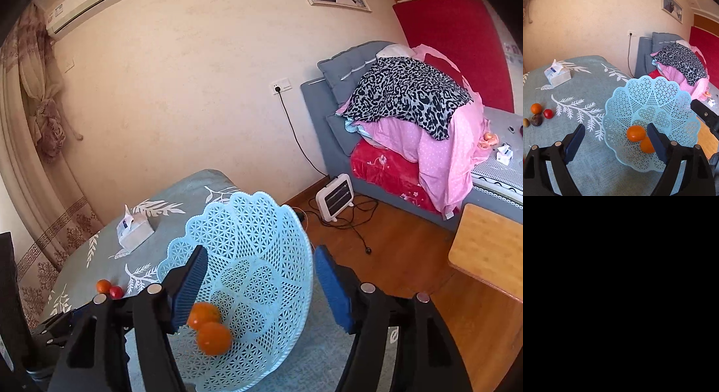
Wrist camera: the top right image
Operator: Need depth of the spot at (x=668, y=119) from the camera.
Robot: 22.0 cm
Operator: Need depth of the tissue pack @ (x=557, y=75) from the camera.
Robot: 28.8 cm
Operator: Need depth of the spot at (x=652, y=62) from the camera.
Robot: 134.2 cm
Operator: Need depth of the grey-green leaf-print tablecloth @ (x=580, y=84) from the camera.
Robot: 32.9 cm
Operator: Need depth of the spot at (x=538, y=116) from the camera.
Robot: 18.1 cm
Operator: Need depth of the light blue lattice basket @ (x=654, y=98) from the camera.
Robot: 24.2 cm
